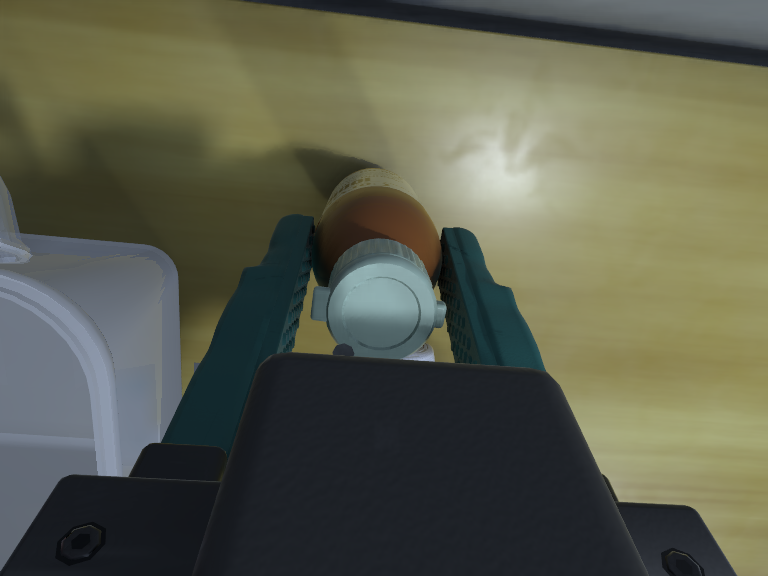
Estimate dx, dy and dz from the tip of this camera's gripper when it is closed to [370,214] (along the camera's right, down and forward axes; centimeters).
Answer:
(-0.1, -0.6, -3.0)

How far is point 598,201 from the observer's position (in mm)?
247

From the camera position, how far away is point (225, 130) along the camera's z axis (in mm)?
231

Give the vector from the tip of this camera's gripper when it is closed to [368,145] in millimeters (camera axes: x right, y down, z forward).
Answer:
(-5, -52, 67)

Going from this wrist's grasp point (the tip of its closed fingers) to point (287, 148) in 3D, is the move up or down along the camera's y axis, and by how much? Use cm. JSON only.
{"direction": "up", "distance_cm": 5.1}

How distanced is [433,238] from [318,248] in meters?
0.034

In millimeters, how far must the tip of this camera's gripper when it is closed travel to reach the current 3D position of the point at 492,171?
100

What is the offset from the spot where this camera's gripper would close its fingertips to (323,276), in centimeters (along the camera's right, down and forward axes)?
(-1.5, 1.2, -2.7)

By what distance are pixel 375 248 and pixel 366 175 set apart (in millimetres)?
81

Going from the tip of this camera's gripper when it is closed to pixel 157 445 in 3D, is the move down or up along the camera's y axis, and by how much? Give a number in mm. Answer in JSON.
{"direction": "down", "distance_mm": 38}

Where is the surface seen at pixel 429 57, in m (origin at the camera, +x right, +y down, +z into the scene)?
(0.020, -0.103, 0.223)

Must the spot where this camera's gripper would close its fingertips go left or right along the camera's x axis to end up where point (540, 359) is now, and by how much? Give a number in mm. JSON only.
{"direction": "right", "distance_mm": 36}

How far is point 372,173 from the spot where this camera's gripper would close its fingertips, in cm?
4.1

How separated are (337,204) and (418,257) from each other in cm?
4.0

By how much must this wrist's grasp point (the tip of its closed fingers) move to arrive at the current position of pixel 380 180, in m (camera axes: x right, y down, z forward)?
(0.001, -0.023, 0.007)

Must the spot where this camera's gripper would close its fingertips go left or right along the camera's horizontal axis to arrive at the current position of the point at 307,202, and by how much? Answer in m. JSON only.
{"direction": "left", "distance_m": 0.035}

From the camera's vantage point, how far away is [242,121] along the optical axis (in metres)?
0.230

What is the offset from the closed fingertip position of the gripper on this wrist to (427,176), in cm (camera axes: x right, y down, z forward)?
(2.3, -3.9, 7.3)

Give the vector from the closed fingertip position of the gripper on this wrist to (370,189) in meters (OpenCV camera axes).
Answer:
(-0.002, -0.016, -0.012)

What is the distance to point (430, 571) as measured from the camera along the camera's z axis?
3.2 centimetres
